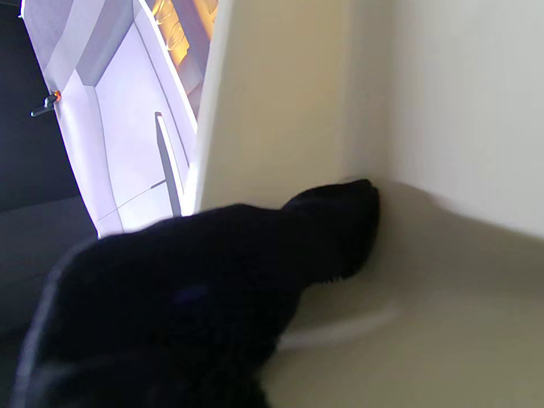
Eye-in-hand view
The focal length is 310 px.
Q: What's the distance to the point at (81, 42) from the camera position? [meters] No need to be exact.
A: 0.71 meters
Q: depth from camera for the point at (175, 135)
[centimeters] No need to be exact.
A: 61 centimeters
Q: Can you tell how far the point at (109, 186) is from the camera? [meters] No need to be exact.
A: 0.75 meters
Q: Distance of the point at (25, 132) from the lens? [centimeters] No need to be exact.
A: 184 centimeters
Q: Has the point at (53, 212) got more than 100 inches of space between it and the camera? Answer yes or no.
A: no
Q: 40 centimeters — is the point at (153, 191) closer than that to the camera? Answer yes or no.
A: no
